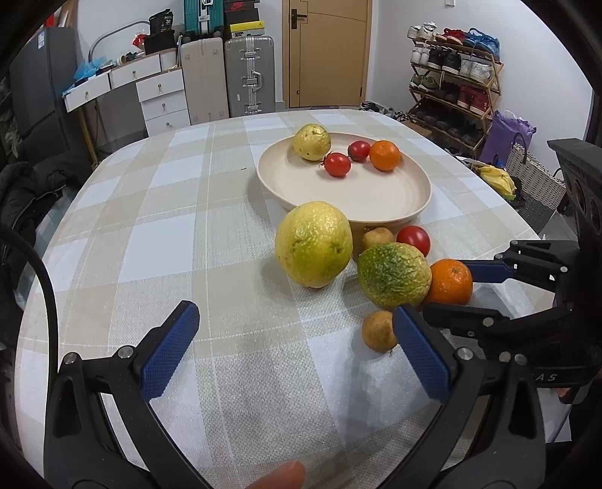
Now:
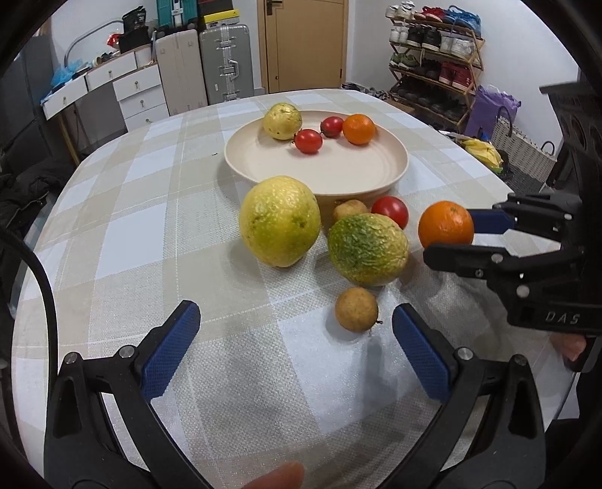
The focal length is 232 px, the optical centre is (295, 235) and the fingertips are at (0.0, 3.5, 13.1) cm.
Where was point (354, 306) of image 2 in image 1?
[381, 327]
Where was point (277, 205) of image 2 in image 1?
[317, 231]
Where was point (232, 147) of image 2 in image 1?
[263, 164]
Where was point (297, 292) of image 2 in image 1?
[325, 312]
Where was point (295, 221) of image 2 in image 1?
[333, 247]
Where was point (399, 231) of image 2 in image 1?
[424, 261]
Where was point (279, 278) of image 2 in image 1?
[309, 298]
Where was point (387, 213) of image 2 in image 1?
[411, 242]
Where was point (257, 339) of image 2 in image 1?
[286, 355]
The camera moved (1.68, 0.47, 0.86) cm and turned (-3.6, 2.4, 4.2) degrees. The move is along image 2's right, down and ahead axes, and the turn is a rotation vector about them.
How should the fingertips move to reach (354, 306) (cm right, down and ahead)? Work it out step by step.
In image 1: (381, 327)
Lens distortion: too large to triangulate
Depth ≈ 11.6 cm
Right of the camera ≈ 3.1 cm
Down from the camera ≈ 3.7 cm
Offset = (right, down, depth) − fingertips = (3.1, 3.7, 11.6) − (0.0, 3.5, 13.1) = (3.1, 0.2, -1.5) cm
Between the fingers? maybe
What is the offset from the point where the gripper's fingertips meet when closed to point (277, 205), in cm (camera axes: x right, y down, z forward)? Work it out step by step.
In image 1: (317, 231)
Lens distortion: small
Corrected for the turn = (317, 231) rotated by (3.6, -2.4, -4.2) degrees = (306, 215)
Parallax in x = 306 − 277 = 29 px
Pixels from centre = 306 − 295 = 11 px
Depth = (focal length × move right − pixels from centre × move ahead) / parallax = (232 × 1.68 − 11 × 0.86) / 29 = (389.76 − 9.46) / 29 = 380.3 / 29 = 13.1 cm
Right of the camera = (x − centre x) × depth / focal length = (277 − 295) × 13.1 / 232 = -1.0 cm
Down from the camera = (y − centre y) × depth / focal length = (205 − 235) × 13.1 / 232 = -1.7 cm
Offset = (right, down, depth) − fingertips = (-1.0, -1.7, 13.1) − (0.0, 3.5, 13.1) = (-1.0, -5.2, 0.0) cm
Between the fingers? no
